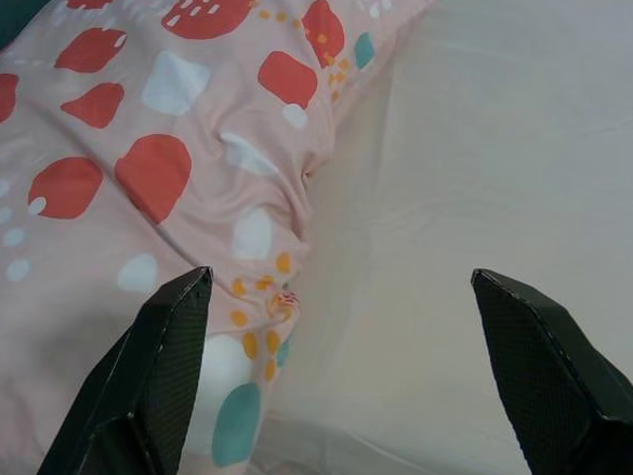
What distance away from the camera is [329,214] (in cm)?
39.7

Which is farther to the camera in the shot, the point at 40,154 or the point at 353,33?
the point at 353,33

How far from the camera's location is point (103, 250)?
269mm

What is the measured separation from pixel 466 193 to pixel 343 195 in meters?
0.116

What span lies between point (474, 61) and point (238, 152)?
343mm

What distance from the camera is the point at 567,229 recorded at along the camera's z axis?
0.396m

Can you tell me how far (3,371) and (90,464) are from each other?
0.767 feet

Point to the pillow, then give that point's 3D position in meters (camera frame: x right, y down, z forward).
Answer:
(177, 176), at (-0.092, -0.040, 0.290)

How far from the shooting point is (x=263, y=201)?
0.304 metres

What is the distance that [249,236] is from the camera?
0.295 metres

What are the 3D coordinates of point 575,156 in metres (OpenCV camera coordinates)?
(0.256, -0.081, 0.438)

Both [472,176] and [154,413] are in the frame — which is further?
[472,176]

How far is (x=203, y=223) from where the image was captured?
0.285 metres

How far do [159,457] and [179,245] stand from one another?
21.3cm

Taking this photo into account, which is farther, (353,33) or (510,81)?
(510,81)

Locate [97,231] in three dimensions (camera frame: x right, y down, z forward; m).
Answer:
(-0.136, -0.004, 0.272)

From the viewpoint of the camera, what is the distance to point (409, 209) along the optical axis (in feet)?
1.336

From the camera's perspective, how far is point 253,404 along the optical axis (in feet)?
0.965
